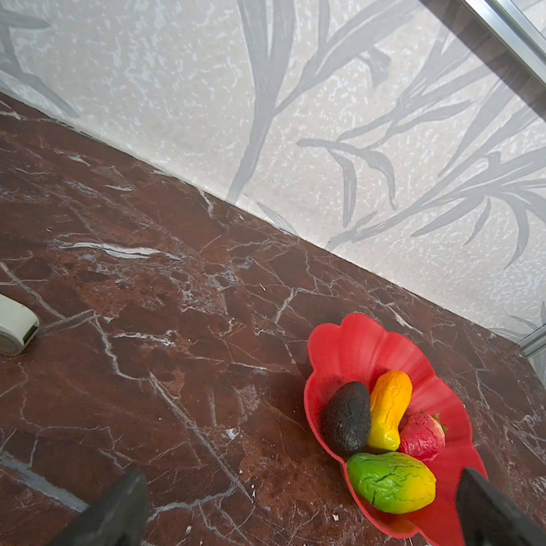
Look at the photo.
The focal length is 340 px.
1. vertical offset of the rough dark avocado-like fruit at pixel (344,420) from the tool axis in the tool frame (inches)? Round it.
down 6 inches
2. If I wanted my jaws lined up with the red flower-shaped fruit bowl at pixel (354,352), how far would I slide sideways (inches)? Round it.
right 3 inches
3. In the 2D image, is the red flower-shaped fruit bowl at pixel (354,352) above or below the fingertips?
above
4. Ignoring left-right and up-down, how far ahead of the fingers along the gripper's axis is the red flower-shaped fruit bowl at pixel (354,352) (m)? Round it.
around 0.31 metres
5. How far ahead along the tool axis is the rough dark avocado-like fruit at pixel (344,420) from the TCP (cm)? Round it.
around 19 centimetres
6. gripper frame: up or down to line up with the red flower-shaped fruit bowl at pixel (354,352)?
down
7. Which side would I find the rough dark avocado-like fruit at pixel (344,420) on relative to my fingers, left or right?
right
